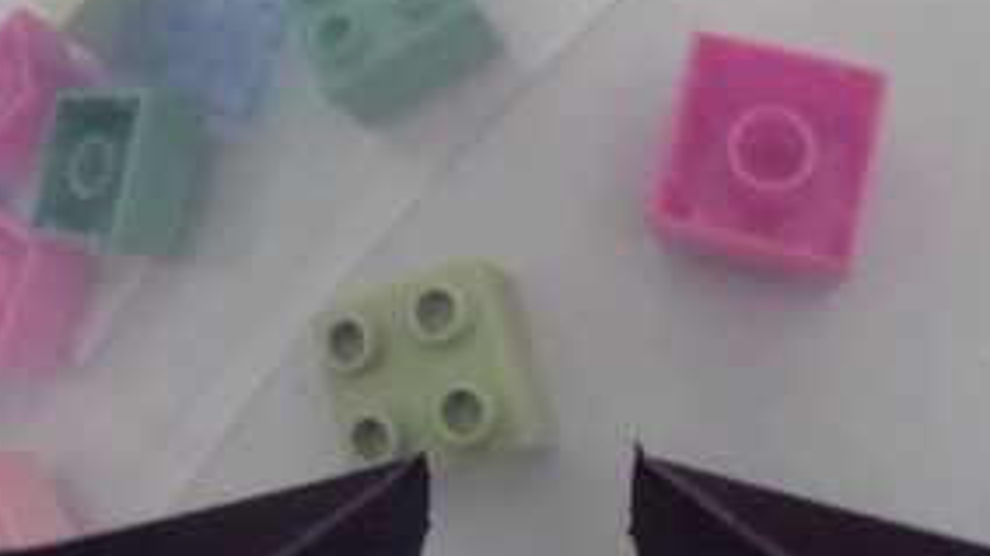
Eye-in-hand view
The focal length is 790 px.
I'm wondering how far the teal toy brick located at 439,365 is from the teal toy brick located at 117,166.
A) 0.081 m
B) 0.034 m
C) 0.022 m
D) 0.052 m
A
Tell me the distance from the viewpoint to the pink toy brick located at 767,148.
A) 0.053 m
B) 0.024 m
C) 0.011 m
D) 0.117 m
D
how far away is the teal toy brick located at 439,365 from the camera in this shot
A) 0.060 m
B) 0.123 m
B
